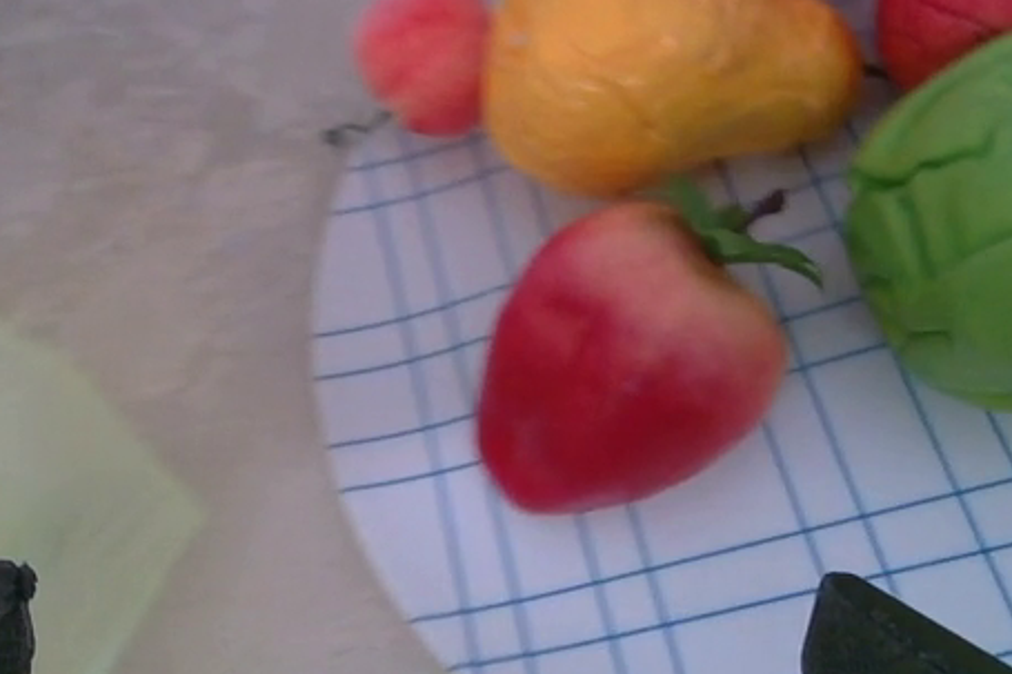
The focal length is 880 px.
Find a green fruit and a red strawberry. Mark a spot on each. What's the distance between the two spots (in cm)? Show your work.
Green fruit: pixel (1006, 214), depth ≈ 14.2 cm
Red strawberry: pixel (628, 359), depth ≈ 16.8 cm
Gap across the image ≈ 6.1 cm
Depth gap = 16.8 - 14.2 = 2.6 cm
Total distance = sqrt(gap across the image^2 + depth gap^2) = sqrt(6.1^2 + 2.6^2) = 6.6 cm
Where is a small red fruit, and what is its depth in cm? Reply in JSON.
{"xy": [423, 47], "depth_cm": 22.4}
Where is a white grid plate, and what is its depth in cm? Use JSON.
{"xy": [706, 637], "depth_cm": 19.3}
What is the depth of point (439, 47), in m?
0.224
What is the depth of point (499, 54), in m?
0.207
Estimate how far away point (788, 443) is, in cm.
20.1
